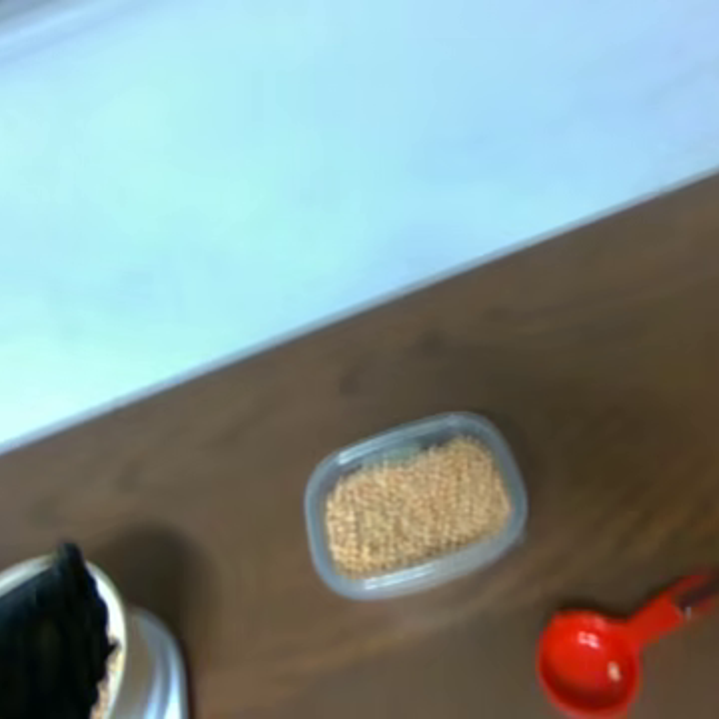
Is the scoop on the gripper's right or left side? Reply in plain English.
From the hand's current position, the scoop is to the right.
up or down, end-effector frame, gripper line to the scoop, how far
Use cm. Reply in plain English.
In the wrist camera image, the vertical offset of the scoop from the gripper's pointing line is 29.9 centimetres down.
